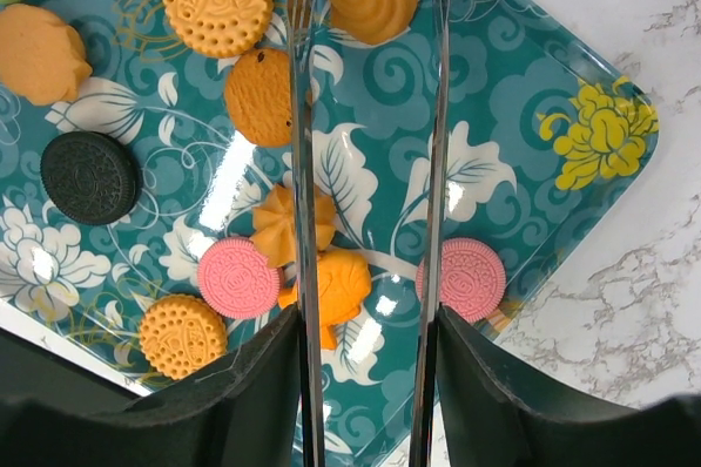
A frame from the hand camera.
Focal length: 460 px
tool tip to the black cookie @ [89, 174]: 0.161 m
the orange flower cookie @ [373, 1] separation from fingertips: 0.133 m
